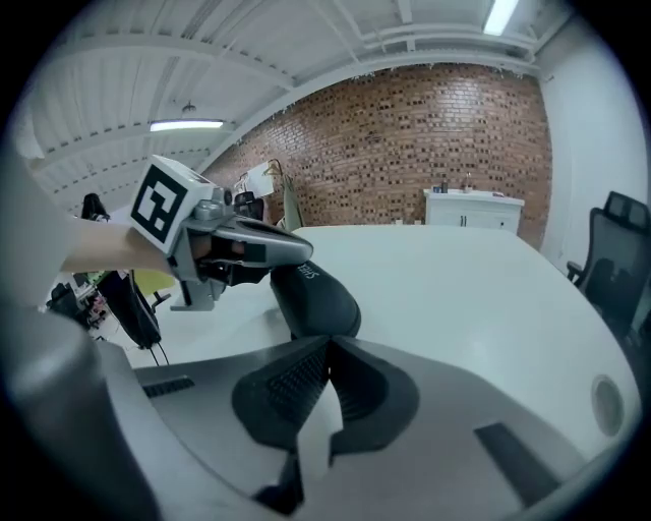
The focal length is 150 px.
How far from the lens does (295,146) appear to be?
203.2 centimetres

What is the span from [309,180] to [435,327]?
2.494 metres

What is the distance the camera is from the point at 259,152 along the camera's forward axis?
234.8 centimetres

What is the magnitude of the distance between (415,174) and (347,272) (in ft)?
6.332

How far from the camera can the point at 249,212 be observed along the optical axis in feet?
6.488

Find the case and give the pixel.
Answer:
(314, 294)

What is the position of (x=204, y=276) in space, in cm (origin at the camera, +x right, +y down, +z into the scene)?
(-12.0, 1.4, 12.6)

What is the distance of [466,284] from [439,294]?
0.053 metres

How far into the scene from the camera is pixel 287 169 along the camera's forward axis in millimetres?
2285

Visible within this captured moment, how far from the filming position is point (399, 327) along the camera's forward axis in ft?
0.502

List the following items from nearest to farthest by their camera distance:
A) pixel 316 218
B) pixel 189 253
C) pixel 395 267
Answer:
pixel 189 253 < pixel 395 267 < pixel 316 218

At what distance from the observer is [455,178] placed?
1340 millimetres

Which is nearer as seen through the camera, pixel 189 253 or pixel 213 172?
pixel 189 253

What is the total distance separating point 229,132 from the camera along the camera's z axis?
7.822 feet

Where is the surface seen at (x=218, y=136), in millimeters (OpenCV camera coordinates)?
(-2559, -2898, 2520)

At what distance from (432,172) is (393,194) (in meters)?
0.554

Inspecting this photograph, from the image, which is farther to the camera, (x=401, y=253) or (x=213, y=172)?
(x=213, y=172)

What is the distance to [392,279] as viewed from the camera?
0.236 m
